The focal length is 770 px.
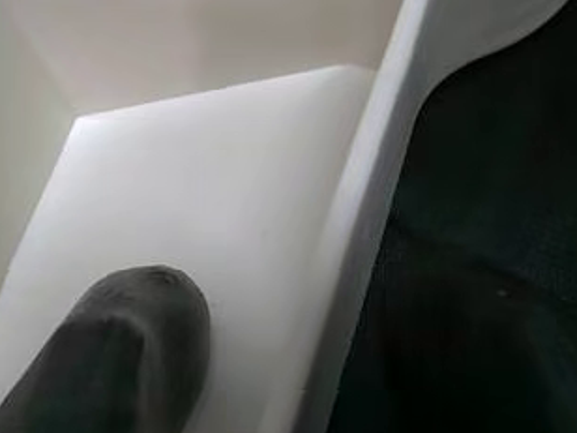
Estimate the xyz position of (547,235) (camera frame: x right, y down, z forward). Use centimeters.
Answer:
(3.7, 0.3, 11.0)

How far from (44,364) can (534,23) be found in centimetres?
8.7

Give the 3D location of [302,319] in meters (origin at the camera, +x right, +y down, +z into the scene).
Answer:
(0.001, 0.009, 0.068)

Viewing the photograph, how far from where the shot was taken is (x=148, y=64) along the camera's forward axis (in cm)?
12.9

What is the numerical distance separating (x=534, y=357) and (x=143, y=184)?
0.256 feet

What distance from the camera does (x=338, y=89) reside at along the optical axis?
122 millimetres

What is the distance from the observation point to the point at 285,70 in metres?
0.128

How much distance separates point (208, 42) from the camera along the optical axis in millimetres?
124

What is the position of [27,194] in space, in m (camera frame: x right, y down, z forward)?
(-0.046, -0.004, 0.130)

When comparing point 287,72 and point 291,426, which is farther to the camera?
point 287,72

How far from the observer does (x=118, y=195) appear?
12.8 centimetres

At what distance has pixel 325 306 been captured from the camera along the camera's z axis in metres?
0.067

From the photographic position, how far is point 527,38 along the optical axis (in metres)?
0.131

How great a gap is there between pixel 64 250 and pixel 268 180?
0.037 meters

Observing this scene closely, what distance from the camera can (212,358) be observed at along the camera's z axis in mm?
107

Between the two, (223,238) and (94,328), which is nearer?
(94,328)

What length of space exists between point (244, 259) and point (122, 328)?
0.043 meters

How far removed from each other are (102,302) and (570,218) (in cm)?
6.8

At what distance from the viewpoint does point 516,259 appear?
0.108 meters

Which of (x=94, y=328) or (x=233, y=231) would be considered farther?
(x=233, y=231)
